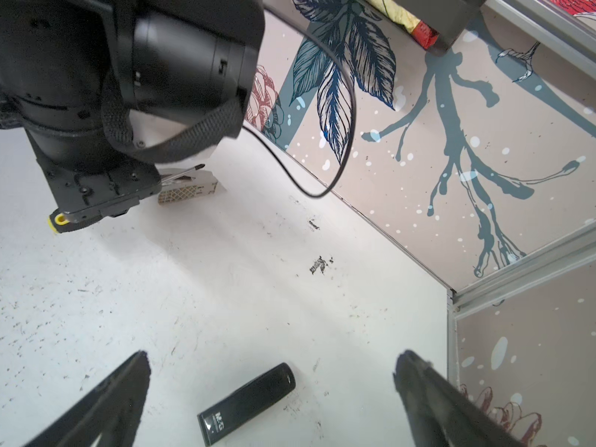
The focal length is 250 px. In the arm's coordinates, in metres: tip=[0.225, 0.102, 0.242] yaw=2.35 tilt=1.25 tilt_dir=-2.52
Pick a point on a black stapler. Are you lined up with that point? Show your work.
Black stapler: at (246, 402)
Spot straight below the gripper: (175, 429)
Offset right in the picture ≈ 0.063 m
Offset up in the picture ≈ 0.021 m
Picture right, in the arm's axes = (cos(yaw), sin(yaw)) = (cos(2.35), sin(2.35)) = (-0.703, 0.711)
Picture up, in the arm's axes = (-sin(yaw), cos(yaw)) = (-0.711, -0.703)
Move = offset right × picture right + offset up × picture up = 0.063 × (-0.703, 0.711) + 0.021 × (-0.711, -0.703) = (-0.059, 0.030) m
New position = tip + move = (0.225, 0.102) + (-0.059, 0.030) = (0.166, 0.132) m
Distance to move = √((-0.059)² + 0.030²) = 0.066 m
Lined up (within 0.02 m)? 0.066 ≥ 0.02, so no
